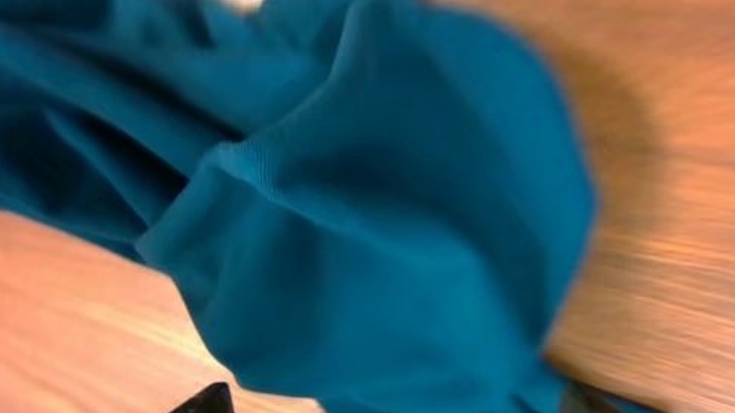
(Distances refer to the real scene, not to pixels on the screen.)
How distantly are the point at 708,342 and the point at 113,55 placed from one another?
1.145 feet

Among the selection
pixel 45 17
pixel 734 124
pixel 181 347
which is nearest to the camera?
pixel 734 124

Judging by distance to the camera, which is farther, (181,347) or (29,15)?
(181,347)

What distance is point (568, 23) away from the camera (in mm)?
235

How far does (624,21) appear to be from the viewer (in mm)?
225

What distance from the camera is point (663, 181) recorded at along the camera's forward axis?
0.750ft

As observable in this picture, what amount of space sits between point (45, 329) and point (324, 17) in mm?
390

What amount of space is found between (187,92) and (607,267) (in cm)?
23.9

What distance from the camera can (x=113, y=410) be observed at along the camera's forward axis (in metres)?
0.44

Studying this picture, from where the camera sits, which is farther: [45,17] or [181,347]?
[181,347]

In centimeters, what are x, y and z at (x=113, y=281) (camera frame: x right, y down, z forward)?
(-20.3, 6.1, 40.6)

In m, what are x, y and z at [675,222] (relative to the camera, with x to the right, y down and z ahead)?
(0.153, 0.008, 0.229)

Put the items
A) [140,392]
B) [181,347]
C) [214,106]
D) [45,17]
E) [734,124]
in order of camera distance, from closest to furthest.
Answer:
[734,124] → [214,106] → [45,17] → [181,347] → [140,392]

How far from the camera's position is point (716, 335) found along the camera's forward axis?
0.23 meters

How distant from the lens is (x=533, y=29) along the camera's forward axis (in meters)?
0.24

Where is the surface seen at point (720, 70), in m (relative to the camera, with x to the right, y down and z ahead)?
(0.161, -0.062, 0.211)

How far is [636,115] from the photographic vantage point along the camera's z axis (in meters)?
0.23

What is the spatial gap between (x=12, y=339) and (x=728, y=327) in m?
0.58

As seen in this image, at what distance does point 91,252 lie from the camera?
0.41 m

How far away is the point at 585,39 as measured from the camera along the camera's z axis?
0.23 m

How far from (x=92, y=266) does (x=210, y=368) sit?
132 millimetres

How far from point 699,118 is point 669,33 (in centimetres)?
4.2

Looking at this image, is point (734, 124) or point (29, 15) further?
point (29, 15)
